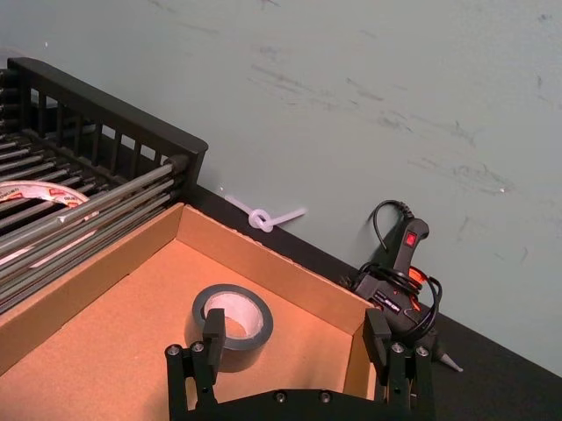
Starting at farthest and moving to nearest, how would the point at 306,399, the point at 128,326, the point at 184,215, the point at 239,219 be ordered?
the point at 239,219 > the point at 184,215 > the point at 128,326 > the point at 306,399

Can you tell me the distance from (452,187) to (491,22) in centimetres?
14.0

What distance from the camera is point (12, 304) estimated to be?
0.186 metres

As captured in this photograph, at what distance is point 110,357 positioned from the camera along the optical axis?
21.8 cm

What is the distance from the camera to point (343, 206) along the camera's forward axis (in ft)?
1.240

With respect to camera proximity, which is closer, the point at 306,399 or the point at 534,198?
the point at 306,399

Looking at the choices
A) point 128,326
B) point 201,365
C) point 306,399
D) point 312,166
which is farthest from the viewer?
point 312,166

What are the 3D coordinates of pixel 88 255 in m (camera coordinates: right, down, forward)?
(-0.133, 0.027, 0.234)

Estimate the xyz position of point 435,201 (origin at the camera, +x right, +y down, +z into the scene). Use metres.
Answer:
(0.150, -0.014, 0.341)

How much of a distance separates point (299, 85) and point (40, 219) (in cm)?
26.5

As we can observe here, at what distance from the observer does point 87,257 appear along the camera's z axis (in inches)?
9.18

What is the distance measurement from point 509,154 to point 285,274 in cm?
22.5

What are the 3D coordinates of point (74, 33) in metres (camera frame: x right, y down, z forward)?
(-0.261, -0.228, 0.428)

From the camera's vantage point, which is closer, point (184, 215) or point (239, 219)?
point (184, 215)

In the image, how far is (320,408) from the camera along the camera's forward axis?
11.6cm

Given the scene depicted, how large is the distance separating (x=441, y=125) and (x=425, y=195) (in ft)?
0.222

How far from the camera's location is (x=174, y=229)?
0.322 metres

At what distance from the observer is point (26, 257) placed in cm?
18.0

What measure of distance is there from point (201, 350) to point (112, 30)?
41.5 cm

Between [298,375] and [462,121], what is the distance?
0.258m

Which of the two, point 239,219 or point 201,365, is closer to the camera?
point 201,365

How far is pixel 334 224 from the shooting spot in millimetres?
391

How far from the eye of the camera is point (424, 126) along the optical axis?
320 mm
